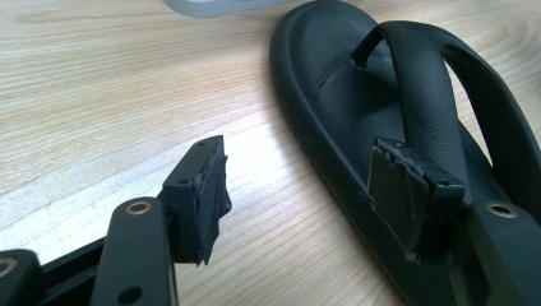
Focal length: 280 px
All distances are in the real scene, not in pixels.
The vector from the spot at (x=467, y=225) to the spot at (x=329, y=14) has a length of 17.6 centimetres.
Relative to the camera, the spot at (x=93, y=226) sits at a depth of 12.1 centimetres.
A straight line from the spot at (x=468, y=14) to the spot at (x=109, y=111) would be 37.0 centimetres long.
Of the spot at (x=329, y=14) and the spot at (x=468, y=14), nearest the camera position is the spot at (x=329, y=14).
